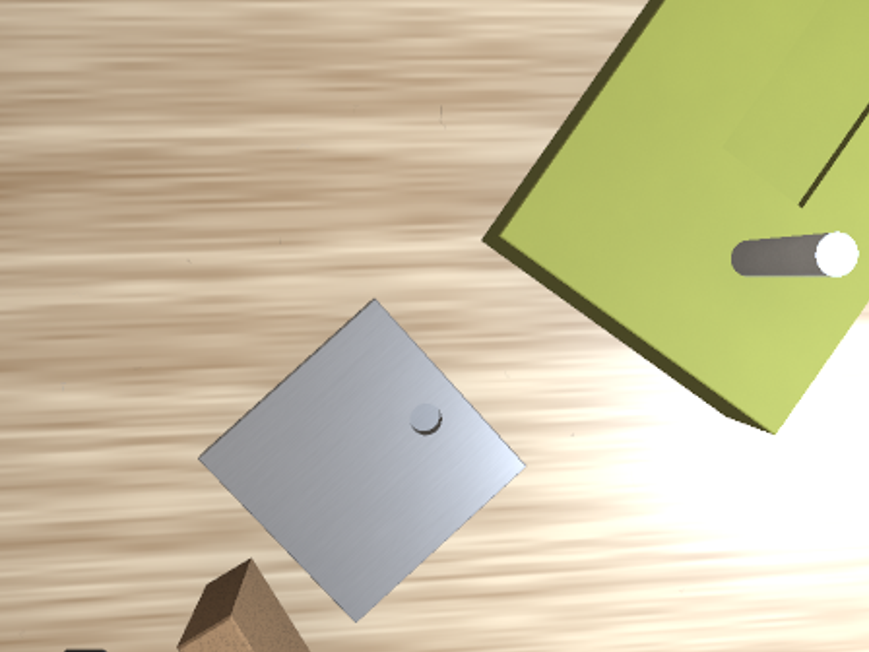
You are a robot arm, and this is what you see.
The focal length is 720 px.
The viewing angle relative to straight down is 8°.
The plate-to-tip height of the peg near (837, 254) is 4.3cm.
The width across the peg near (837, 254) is 1.2cm.
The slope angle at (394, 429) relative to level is 0°.
